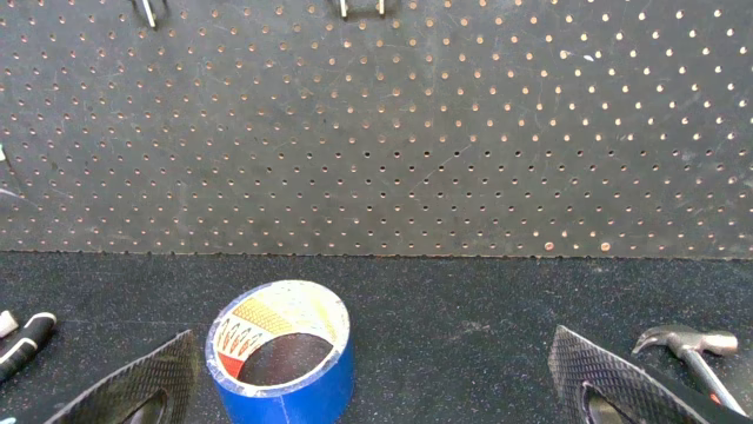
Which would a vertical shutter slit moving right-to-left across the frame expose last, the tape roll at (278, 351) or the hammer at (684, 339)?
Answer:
the tape roll
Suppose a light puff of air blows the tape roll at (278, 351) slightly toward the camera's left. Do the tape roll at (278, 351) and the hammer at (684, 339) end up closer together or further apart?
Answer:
further apart
